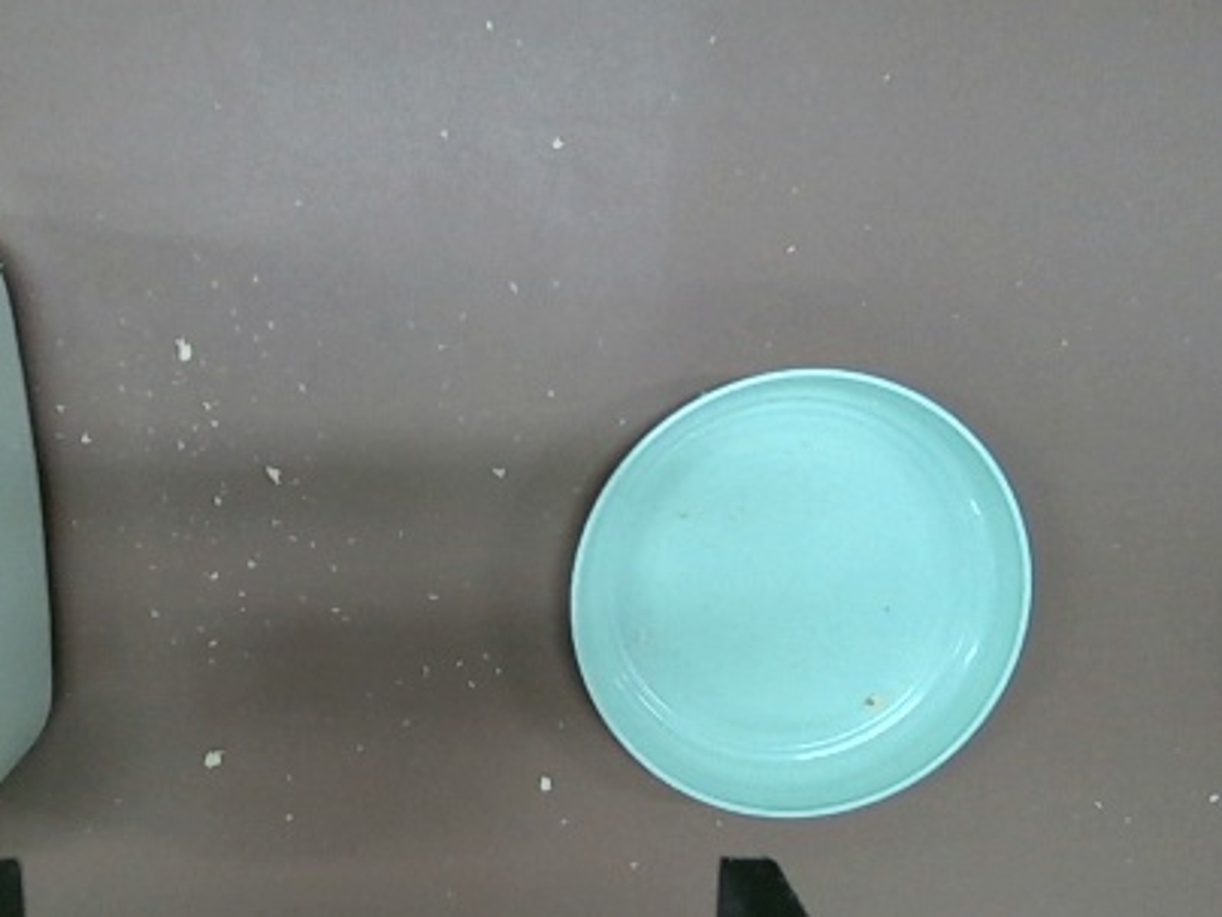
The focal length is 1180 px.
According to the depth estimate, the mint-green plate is 52 cm from the camera.
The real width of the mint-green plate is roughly 20 cm.
